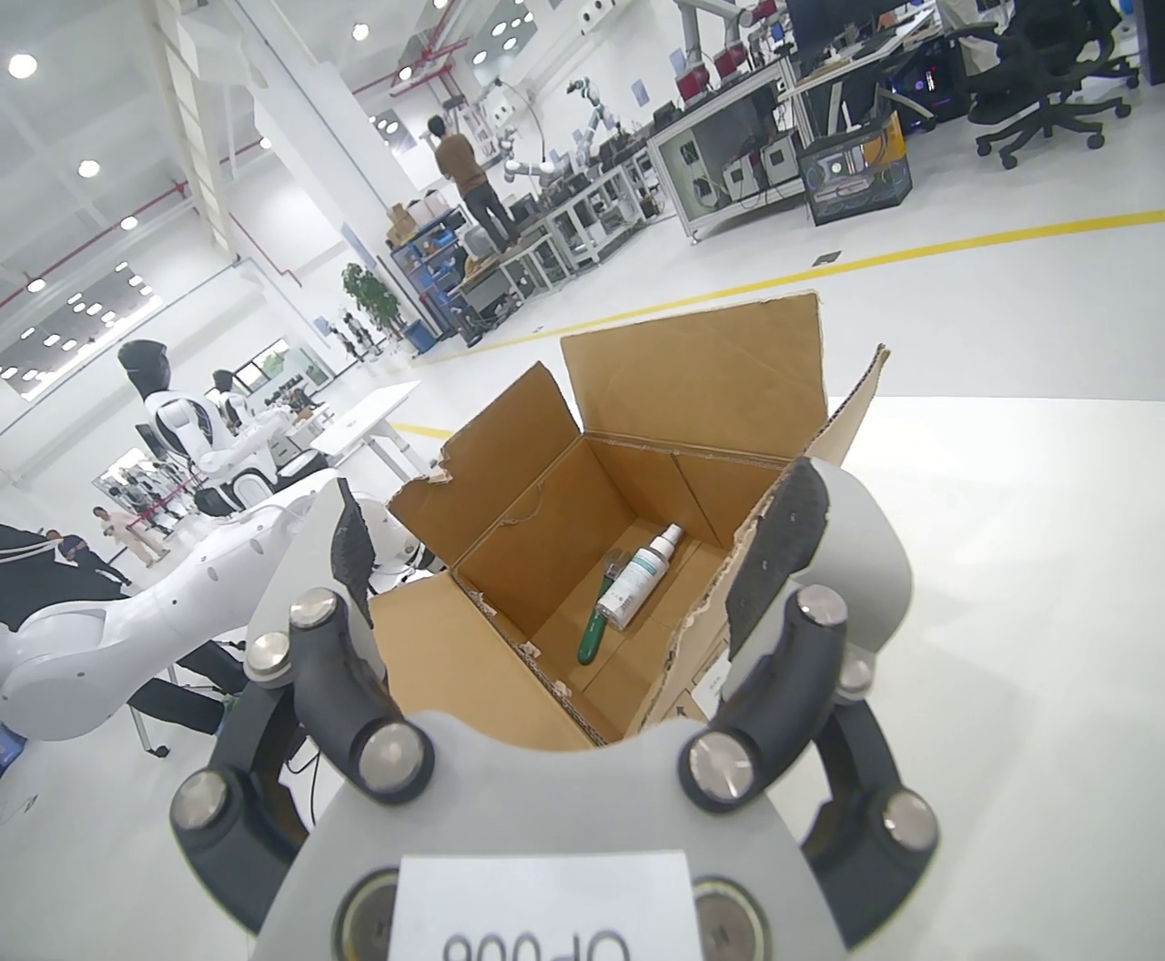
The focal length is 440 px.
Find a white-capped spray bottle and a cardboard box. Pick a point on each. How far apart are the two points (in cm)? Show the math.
White-capped spray bottle: pixel (649, 565), depth ≈ 49.3 cm
Cardboard box: pixel (697, 409), depth ≈ 37.2 cm
Gap across the image ≈ 16.2 cm
Depth gap = 49.3 − 37.2 = 12.1 cm
Total distance = √(gap across the image² + depth gap²) = √(16.2² + 12.1²) = 20.2 cm
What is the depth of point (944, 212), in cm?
188.9
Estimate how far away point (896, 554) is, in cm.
7.8
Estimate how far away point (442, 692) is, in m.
0.317
